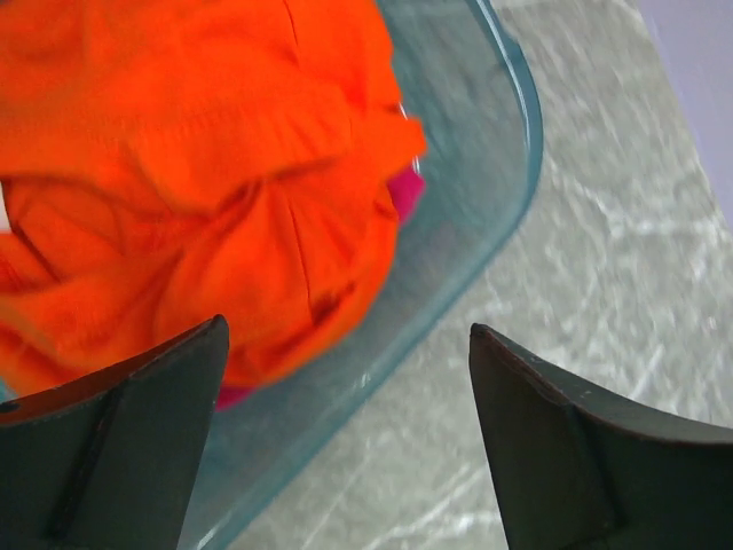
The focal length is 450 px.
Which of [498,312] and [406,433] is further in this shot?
[498,312]

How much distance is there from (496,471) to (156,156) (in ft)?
0.510

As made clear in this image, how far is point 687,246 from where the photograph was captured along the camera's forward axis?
471 mm

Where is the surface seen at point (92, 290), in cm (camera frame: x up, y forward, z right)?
(-0.5, 17.7, -10.9)

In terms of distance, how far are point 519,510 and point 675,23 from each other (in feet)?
1.626

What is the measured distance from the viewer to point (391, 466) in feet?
1.072

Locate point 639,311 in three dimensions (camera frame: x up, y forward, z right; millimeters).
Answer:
(-33, 442, 273)

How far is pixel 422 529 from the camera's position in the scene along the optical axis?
0.342 m

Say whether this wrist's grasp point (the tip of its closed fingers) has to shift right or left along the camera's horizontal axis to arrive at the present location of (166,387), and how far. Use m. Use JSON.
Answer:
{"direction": "left", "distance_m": 0.041}

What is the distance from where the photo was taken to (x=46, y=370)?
0.607ft

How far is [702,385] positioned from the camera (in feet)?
1.629

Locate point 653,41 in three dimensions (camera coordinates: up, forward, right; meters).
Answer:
(0.229, 0.430, 0.280)

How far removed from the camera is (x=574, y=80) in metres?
0.388

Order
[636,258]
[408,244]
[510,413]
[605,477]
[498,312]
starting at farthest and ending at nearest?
[636,258] > [498,312] > [408,244] > [510,413] > [605,477]

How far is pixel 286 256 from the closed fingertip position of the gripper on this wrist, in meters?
0.061

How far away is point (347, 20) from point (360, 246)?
11.0 centimetres

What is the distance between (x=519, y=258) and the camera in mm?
370

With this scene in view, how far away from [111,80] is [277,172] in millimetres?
69

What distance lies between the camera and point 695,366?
19.26 inches

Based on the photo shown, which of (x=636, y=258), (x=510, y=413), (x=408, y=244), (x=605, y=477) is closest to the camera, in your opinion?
(x=605, y=477)

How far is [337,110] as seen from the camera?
204mm

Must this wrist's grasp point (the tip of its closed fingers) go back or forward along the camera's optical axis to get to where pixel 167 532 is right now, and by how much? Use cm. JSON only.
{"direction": "back", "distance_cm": 4.2}

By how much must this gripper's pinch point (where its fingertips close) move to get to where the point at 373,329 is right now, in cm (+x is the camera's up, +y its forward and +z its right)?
(-1.8, 16.6, 1.2)

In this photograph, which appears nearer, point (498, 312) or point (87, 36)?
point (87, 36)

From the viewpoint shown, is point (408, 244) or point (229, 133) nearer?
point (229, 133)

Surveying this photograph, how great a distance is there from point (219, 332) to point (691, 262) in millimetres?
519

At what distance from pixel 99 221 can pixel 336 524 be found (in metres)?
0.249
